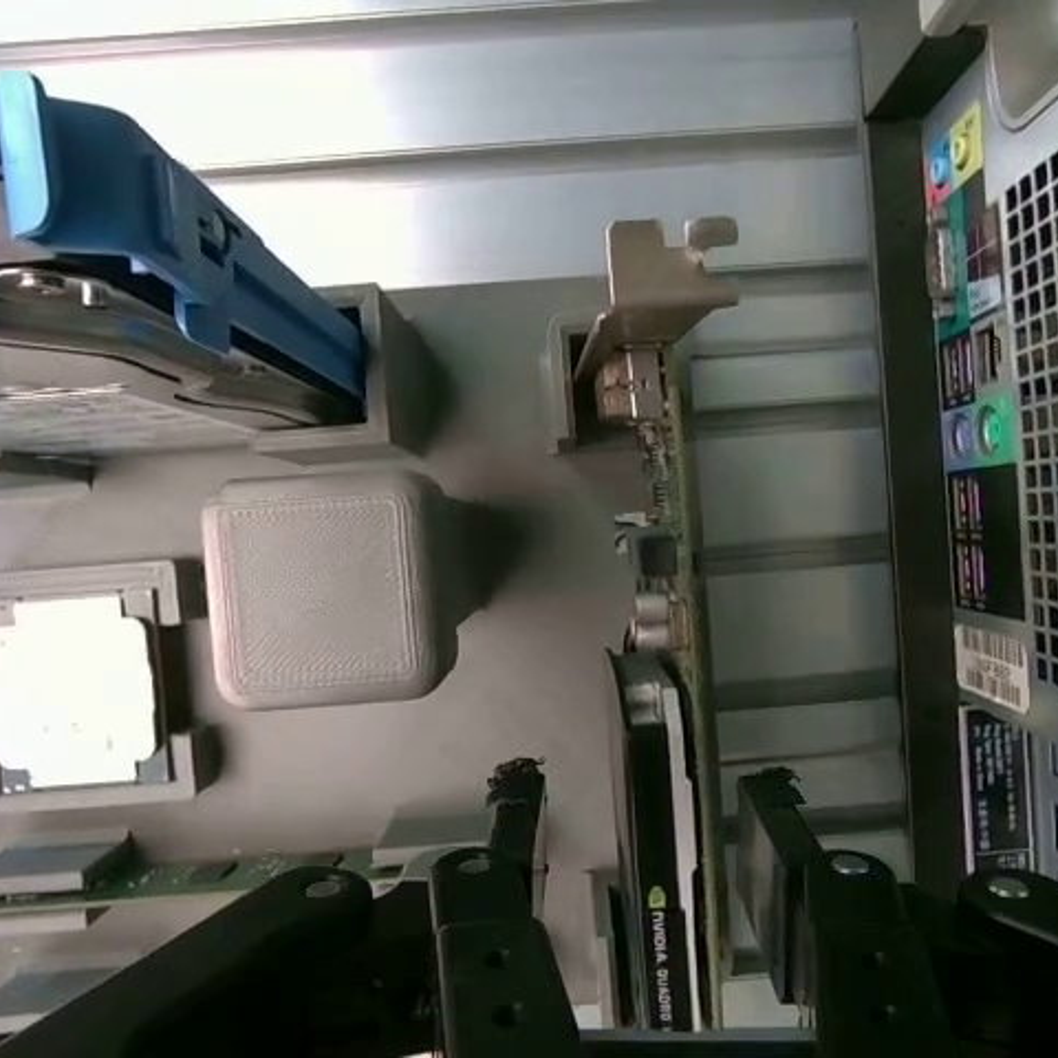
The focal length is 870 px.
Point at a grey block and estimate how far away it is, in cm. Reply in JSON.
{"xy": [322, 587], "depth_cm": 10.5}
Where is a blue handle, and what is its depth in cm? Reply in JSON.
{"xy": [122, 186], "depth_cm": 9.3}
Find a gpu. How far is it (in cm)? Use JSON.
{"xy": [660, 728], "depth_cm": 17.1}
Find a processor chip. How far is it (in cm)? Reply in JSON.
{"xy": [71, 693], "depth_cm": 22.7}
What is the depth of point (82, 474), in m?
0.237
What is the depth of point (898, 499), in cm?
23.6
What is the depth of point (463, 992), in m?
0.078
